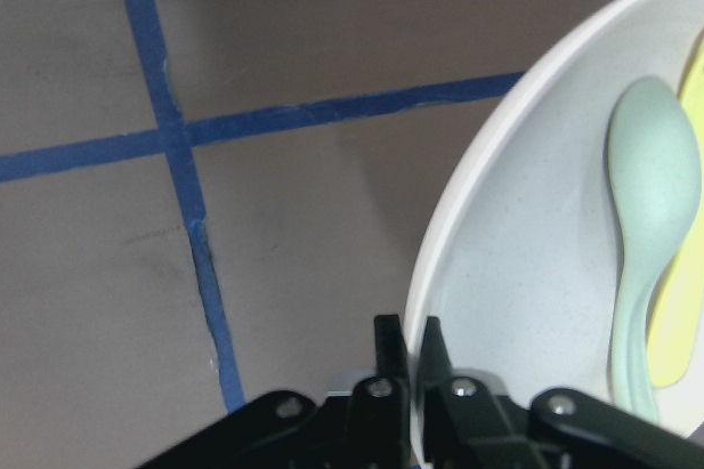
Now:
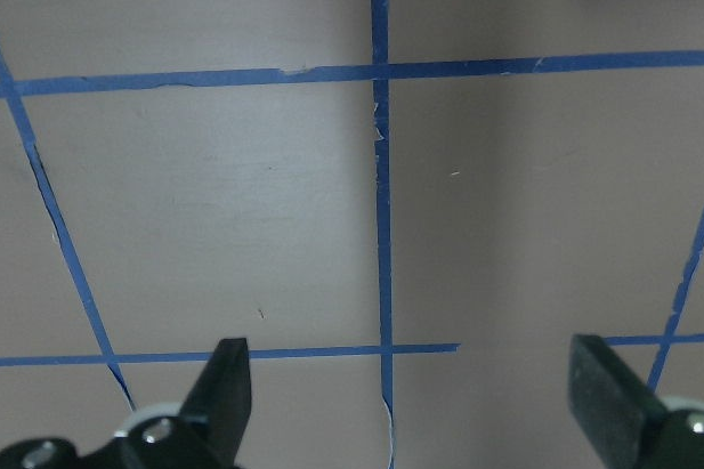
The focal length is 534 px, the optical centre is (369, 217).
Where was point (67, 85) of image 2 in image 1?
[269, 120]
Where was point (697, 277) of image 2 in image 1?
out of view
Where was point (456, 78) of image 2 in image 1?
out of view
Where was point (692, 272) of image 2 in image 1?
out of view
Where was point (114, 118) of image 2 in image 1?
[332, 163]
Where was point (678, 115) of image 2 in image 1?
out of view
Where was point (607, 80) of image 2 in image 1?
out of view
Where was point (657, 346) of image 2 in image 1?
out of view
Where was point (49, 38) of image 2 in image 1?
[251, 47]
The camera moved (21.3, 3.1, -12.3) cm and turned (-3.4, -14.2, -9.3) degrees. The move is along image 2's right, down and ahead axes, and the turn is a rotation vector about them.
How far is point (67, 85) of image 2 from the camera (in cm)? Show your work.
In image 1: (269, 120)
Lens distortion: small
Without the rotation = (269, 120) rotated by (3.4, 14.2, 9.3) degrees = (421, 84)
Parallax in x = 421 - 67 = 354 px
Pixels from centre = 421 - 369 = 52 px
Depth = (focal length * move right - pixels from centre * move ahead) / parallax = (534 * 21.3 - 52 * (-12.3)) / 354 = (11374.2 - (-639.6)) / 354 = 12013.8 / 354 = 33.9 cm
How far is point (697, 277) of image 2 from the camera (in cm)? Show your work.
In image 1: out of view, so can't triangulate
Estimated depth ≈ 41.8 cm
